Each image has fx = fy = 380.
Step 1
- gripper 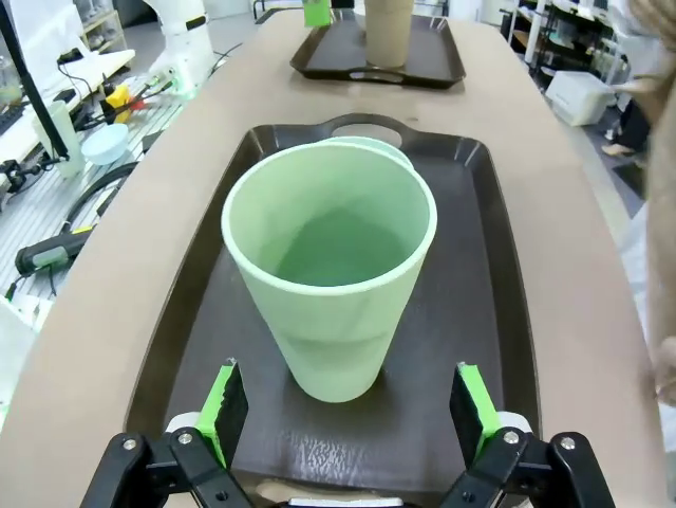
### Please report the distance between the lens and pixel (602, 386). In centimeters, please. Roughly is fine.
It's 26 centimeters away.

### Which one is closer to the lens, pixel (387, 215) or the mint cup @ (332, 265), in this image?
Should be pixel (387, 215).

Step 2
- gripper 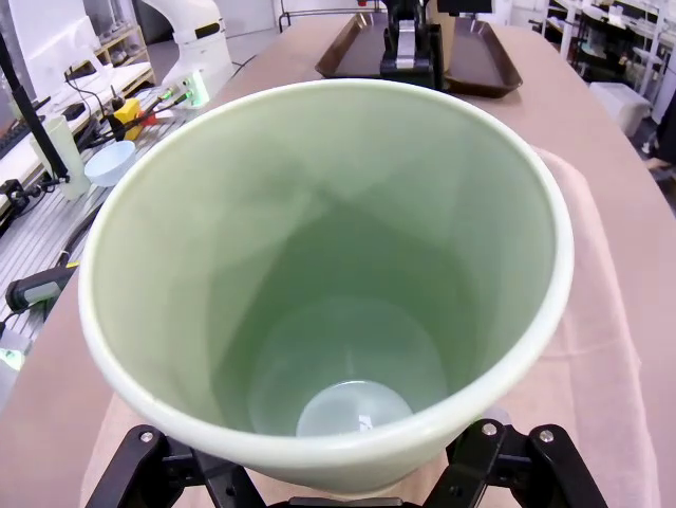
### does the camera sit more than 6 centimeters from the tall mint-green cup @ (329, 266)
yes

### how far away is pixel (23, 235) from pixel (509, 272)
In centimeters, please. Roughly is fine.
The distance is about 85 centimeters.

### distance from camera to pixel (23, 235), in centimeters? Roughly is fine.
58 centimeters, roughly.

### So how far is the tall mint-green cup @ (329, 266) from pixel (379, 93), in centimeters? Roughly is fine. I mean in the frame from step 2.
Somewhere around 7 centimeters.

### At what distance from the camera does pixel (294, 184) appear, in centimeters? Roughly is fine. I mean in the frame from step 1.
About 19 centimeters.

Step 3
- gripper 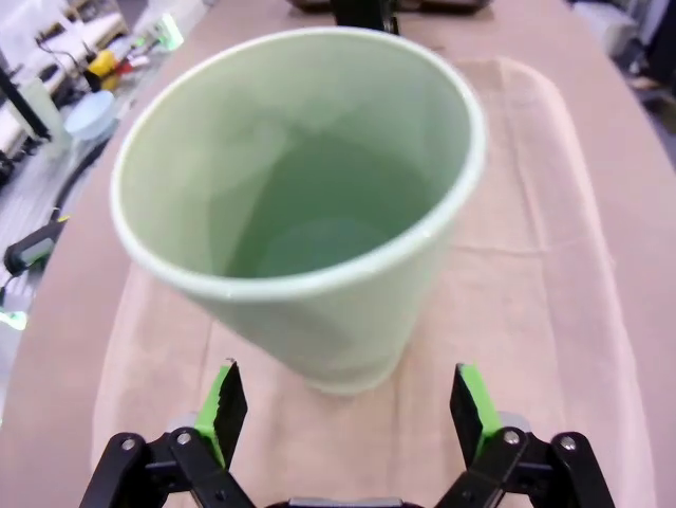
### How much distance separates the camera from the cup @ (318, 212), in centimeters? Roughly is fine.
About 14 centimeters from the camera.

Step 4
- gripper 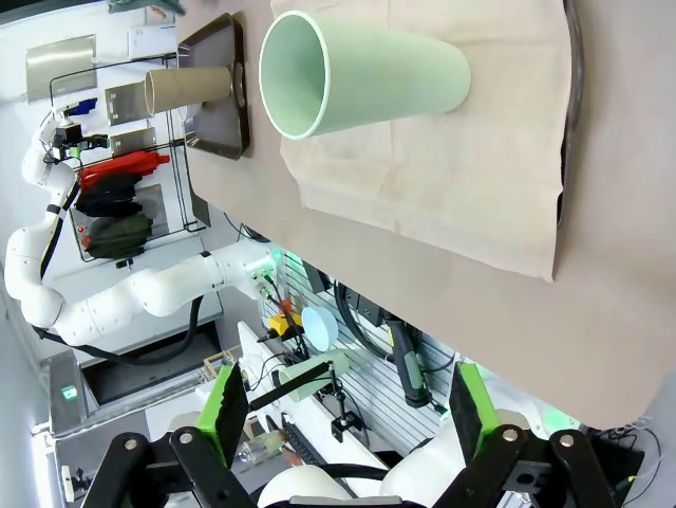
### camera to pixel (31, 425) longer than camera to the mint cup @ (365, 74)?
yes

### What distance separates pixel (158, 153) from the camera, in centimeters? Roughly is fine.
Around 369 centimeters.

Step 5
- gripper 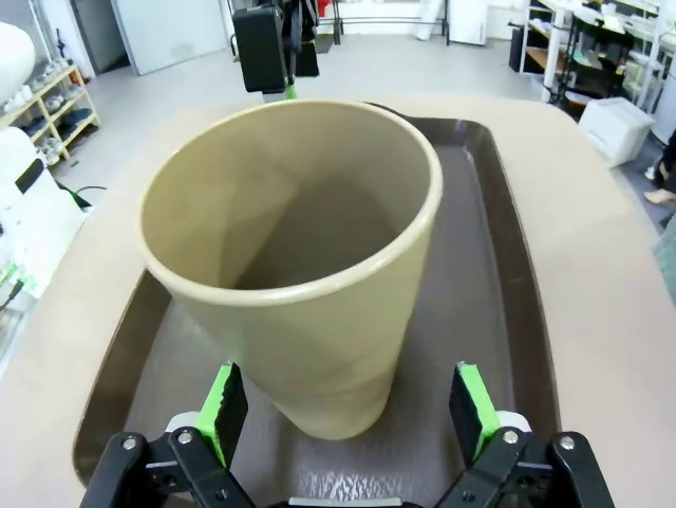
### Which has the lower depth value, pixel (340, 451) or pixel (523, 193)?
Pixel (340, 451) is closest.

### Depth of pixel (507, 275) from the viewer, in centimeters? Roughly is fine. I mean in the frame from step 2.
Roughly 9 centimeters.

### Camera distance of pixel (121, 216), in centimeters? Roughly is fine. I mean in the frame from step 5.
36 centimeters or so.

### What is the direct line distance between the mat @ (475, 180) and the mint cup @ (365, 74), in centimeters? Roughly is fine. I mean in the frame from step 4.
approx 15 centimeters

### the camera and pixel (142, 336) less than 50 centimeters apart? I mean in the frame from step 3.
yes

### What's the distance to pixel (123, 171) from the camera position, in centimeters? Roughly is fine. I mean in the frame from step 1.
It's roughly 66 centimeters from the lens.

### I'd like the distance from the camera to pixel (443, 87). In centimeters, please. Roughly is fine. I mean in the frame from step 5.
It's 238 centimeters away.

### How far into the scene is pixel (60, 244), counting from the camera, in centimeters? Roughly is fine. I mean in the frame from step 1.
Pixel (60, 244) sits about 50 centimeters away.

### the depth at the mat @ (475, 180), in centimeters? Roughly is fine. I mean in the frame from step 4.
31 centimeters, roughly.

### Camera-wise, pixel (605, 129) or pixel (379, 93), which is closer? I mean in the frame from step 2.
pixel (379, 93)

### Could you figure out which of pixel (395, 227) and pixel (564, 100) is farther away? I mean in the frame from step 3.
I'd go with pixel (564, 100).

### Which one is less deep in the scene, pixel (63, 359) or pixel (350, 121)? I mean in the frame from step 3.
Going with pixel (350, 121).

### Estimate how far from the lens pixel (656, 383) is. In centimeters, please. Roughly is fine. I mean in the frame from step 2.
Pixel (656, 383) sits about 19 centimeters away.

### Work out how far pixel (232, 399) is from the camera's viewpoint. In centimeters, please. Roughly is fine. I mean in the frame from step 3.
12 centimeters.

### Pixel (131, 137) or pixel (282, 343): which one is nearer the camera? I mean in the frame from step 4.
Pixel (282, 343), it seems.

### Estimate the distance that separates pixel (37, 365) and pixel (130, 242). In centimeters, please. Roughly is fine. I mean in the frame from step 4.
Straight line: 181 centimeters.

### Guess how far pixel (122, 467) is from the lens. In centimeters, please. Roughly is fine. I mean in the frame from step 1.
Maybe 7 centimeters.

